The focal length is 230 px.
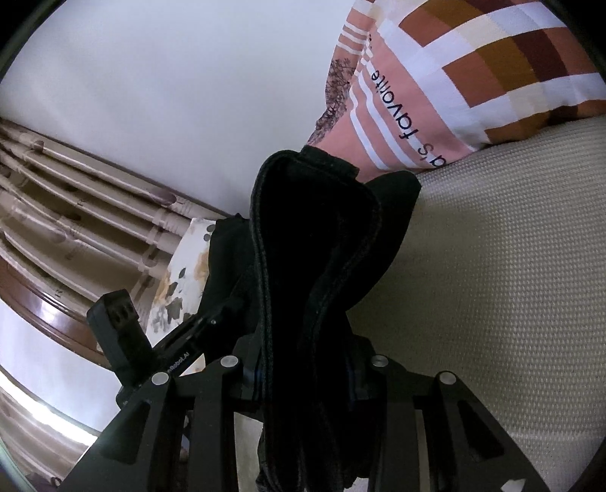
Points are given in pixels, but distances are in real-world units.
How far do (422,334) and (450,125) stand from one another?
0.16 m

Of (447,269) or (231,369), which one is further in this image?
(447,269)

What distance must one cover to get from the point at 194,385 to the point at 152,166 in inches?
38.82

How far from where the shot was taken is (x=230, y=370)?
78mm

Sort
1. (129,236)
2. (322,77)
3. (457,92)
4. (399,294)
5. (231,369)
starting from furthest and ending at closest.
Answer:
(129,236) → (322,77) → (399,294) → (457,92) → (231,369)

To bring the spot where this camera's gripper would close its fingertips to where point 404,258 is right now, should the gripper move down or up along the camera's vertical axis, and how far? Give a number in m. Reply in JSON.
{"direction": "up", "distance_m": 0.036}

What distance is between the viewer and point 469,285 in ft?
0.41

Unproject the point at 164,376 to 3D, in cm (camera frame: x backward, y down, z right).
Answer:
(-6.9, 4.6, -5.3)

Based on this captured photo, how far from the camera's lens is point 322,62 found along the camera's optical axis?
0.932 ft

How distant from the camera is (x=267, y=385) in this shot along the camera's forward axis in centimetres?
7.6

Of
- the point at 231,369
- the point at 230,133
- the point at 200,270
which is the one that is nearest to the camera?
the point at 231,369

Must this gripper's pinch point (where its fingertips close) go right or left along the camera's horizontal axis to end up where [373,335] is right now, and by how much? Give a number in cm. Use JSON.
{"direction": "right", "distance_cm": 5.7}

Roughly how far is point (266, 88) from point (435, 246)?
0.42 metres

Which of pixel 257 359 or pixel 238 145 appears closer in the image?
pixel 257 359

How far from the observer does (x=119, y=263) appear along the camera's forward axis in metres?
0.81

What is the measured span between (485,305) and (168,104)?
70.4 centimetres

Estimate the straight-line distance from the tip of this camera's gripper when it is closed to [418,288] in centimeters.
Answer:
9.2

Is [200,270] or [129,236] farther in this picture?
[129,236]

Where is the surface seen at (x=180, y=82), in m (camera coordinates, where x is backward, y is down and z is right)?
(-0.355, -0.396, -0.276)

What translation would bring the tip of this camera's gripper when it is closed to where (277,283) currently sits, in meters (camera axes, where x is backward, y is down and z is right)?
(0.037, -0.026, -0.011)

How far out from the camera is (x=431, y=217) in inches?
6.73

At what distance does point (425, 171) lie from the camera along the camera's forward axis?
18.6 centimetres

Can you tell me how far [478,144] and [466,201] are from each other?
0.05 metres

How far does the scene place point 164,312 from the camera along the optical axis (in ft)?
2.16

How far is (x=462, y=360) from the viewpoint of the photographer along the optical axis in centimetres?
10.8

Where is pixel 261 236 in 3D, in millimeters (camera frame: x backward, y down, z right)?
(-88, -8, -16)

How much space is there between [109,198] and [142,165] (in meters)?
0.21
